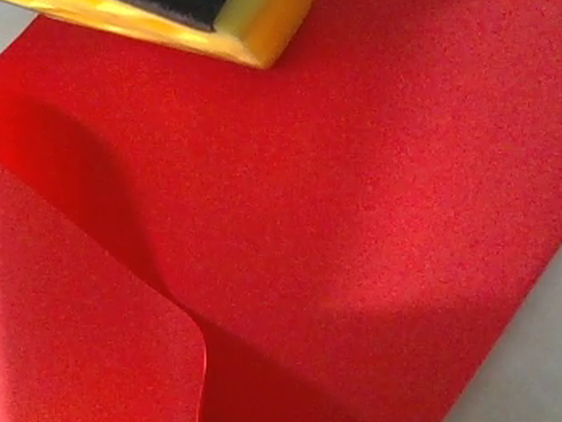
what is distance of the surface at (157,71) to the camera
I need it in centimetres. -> approximately 11.1 centimetres
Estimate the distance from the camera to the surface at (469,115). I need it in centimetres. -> approximately 10.1 centimetres
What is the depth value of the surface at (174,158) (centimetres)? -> approximately 10.8 centimetres
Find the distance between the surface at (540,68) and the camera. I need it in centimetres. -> approximately 10.0 centimetres
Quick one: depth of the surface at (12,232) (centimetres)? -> approximately 11.1 centimetres
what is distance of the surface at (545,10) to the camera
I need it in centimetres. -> approximately 10.2 centimetres
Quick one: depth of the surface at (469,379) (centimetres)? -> approximately 9.3 centimetres
